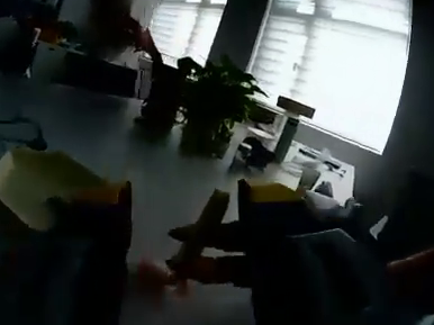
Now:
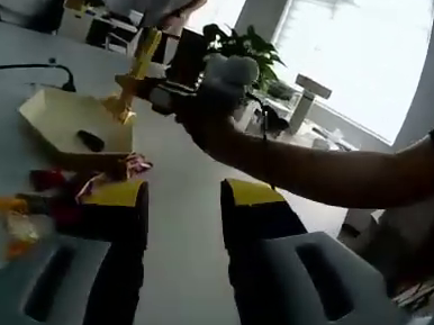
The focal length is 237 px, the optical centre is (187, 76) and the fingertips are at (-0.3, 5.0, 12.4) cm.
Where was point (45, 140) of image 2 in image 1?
[12, 213]
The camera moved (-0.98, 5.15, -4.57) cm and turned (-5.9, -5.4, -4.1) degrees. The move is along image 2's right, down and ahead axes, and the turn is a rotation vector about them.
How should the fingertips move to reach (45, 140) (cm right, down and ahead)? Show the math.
Match in image 1: (12, 213)
Lens distortion: too large to triangulate
Depth ≈ 27.2 cm
Right of the camera ≈ -19.3 cm
Down from the camera ≈ 8.6 cm
From the fingertips = (right, down, depth) - fingertips = (-19.3, 8.6, 27.2) - (-0.3, 5.0, 12.4) = (-19.0, 3.6, 14.8) cm
Between the fingers? no
